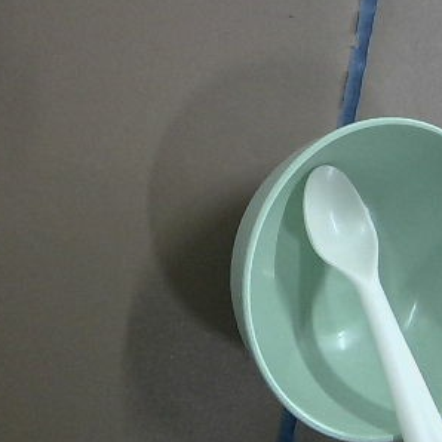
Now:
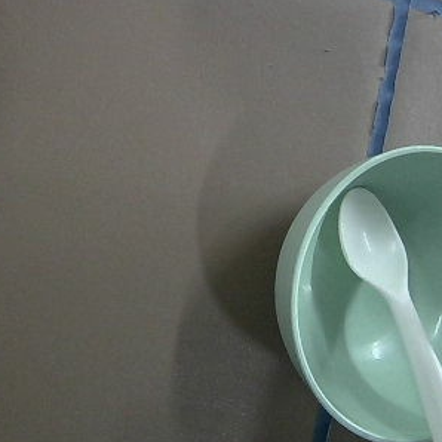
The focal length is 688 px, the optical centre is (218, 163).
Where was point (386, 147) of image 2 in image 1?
[355, 121]
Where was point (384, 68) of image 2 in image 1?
[355, 36]
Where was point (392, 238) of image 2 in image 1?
[361, 218]
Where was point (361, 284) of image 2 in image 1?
[328, 268]
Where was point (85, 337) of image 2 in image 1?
[23, 327]
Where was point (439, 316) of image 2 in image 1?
[413, 304]
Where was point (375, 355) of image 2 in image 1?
[343, 345]
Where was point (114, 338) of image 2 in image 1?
[57, 328]
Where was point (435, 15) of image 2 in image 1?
out of view
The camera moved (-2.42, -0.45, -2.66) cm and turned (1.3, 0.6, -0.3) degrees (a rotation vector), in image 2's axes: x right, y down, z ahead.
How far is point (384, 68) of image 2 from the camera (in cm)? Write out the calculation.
Same point in image 1: (355, 36)
Lens distortion: small
Corrected for the turn = (355, 36) rotated by (-1.3, -0.6, 0.3) degrees = (348, 53)
Parallax in x = 348 - 384 = -36 px
Pixels from centre = 348 - 218 = 130 px
Depth = (focal length * move right - pixels from centre * move ahead) / parallax = (688 * (-2.42) - 130 * (-2.66)) / (-36) = (-1664.96 - (-345.8)) / (-36) = -1319.16 / (-36) = 36.6 cm
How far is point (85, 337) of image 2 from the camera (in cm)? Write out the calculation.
Same point in image 1: (23, 327)
Lens distortion: small
Corrected for the turn = (23, 327) rotated by (-1.3, -0.6, 0.3) degrees = (13, 343)
Parallax in x = 13 - 85 = -72 px
Pixels from centre = 13 - 218 = -205 px
Depth = (focal length * move right - pixels from centre * move ahead) / parallax = (688 * (-2.42) - (-205) * (-2.66)) / (-72) = (-1664.96 - 545.3) / (-72) = -2210.26 / (-72) = 30.7 cm
